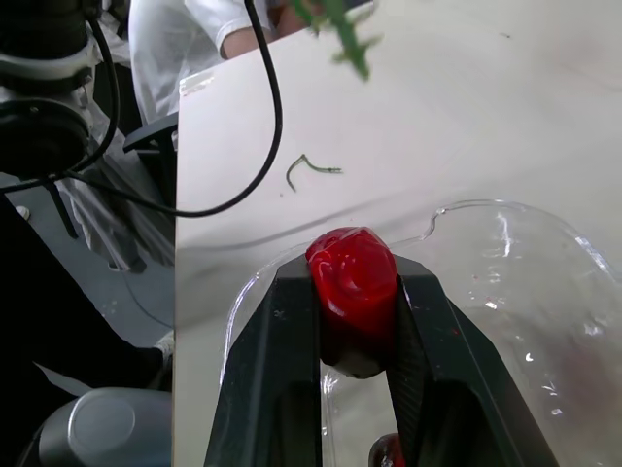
Estimate how far from the lens the surface at x=407, y=115 is.
360 mm from the camera.
Is the surface at x=358, y=294 farther from the camera than the surface at x=570, y=77, or is it the other way around?
The surface at x=570, y=77 is the farther one.
Can you tell how far the surface at x=76, y=74 is from the camera?
About 233 mm from the camera.
If I'm looking through this camera, how far away is the surface at x=319, y=176?
Approximately 341 mm.
What depth would a depth sensor at the camera report for the surface at x=300, y=234?
The depth is 303 mm.
For the log: distance between the surface at x=300, y=234 and the surface at x=358, y=294?
roughly 233 mm
From the camera, how far is the surface at x=260, y=322?
Around 65 mm.
How much is the distance from the surface at x=260, y=322 to the surface at x=407, y=115?
The distance is about 336 mm.
